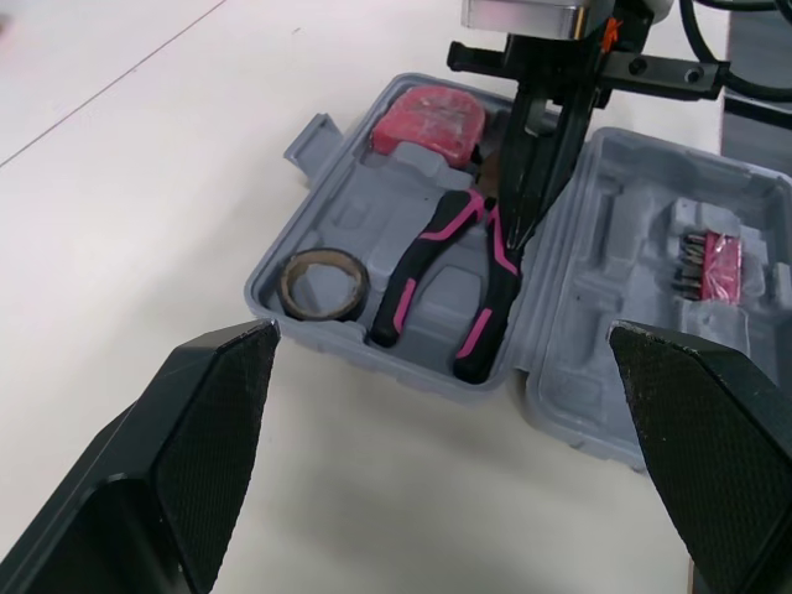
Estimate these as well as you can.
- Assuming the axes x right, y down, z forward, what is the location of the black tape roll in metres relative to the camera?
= (-0.048, -0.013, 0.234)
